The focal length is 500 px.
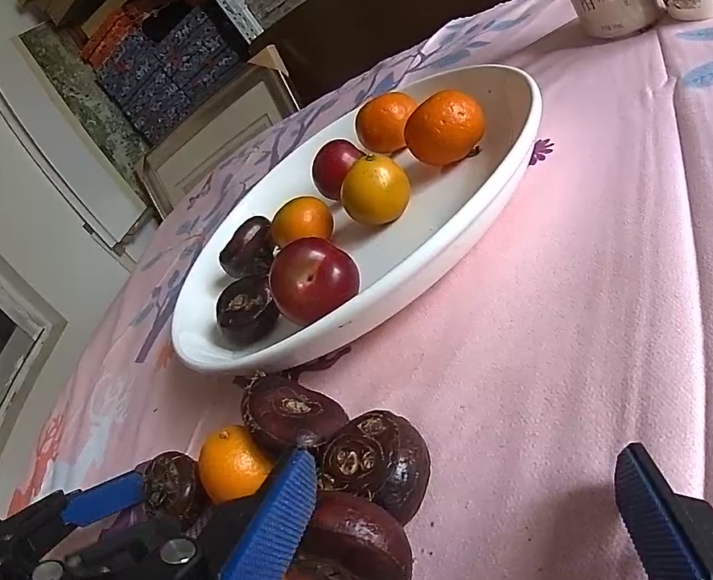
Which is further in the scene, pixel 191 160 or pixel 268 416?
pixel 191 160

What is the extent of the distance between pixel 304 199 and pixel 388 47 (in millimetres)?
1005

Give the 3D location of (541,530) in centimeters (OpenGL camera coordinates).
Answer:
(4.7, -6.5, -11.6)

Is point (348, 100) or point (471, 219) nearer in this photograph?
point (471, 219)

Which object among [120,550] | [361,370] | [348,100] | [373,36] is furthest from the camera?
[373,36]

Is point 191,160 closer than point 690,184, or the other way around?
point 690,184

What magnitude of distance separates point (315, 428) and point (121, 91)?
1.722 m

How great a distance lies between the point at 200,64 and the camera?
4.525 ft

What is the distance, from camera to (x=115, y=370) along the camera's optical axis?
0.440 meters

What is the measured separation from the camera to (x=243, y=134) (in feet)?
4.372

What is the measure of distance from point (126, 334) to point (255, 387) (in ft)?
1.203

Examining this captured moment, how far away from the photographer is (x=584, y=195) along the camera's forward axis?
0.654 feet

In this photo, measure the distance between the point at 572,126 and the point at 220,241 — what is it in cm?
25.8

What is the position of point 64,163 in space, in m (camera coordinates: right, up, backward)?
(-0.960, 0.408, -1.363)

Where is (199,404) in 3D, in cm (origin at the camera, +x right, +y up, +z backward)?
(-9.8, -6.7, -28.7)

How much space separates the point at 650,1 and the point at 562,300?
0.909 feet

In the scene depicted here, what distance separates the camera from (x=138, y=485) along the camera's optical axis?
0.254m

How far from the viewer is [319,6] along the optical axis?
111.6 centimetres

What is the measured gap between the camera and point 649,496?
0.264 ft

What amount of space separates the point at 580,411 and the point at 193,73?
5.167 ft

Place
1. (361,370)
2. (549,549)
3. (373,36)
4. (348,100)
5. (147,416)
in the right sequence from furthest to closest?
(373,36) > (348,100) > (147,416) > (361,370) > (549,549)

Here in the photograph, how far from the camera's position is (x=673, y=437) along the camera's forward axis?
0.107 m

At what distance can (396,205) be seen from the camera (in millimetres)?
257
